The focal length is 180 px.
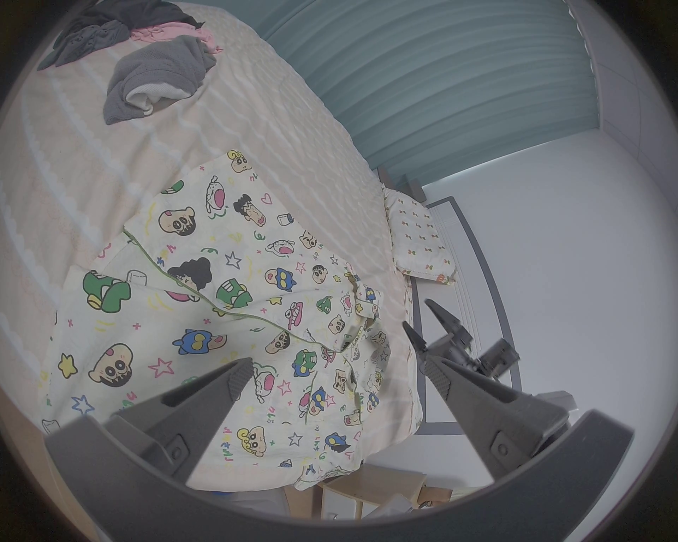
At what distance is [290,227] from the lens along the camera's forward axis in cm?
34.8

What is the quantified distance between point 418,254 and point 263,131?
2.655 feet

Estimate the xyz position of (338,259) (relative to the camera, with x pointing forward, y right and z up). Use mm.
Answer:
(438, 2, 28)

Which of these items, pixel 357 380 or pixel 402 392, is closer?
pixel 357 380

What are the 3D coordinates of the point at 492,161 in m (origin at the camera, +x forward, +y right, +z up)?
(1.110, 1.319, 0.931)

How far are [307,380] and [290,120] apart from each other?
2.285ft

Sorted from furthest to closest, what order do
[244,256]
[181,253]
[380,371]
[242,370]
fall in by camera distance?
[380,371] → [244,256] → [181,253] → [242,370]

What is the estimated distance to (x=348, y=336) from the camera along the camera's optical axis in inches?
15.32

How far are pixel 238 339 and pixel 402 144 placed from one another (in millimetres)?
1612

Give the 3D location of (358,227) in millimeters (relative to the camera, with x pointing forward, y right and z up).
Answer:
(632, 74, 151)

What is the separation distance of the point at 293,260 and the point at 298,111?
2.040ft

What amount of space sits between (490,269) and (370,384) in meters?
0.88

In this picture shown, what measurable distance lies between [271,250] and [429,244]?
0.88 metres

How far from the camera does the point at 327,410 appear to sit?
0.932 ft

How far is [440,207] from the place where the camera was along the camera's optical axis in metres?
1.20

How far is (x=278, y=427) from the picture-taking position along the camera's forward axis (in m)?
0.21

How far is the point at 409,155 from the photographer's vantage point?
1282mm

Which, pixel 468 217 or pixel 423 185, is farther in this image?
pixel 423 185

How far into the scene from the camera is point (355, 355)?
410 mm

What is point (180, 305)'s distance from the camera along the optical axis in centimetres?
15.9

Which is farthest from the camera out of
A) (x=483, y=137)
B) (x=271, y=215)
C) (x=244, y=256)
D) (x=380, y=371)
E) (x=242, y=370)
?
(x=483, y=137)

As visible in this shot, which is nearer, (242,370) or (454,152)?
(242,370)

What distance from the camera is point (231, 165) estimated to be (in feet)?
0.83
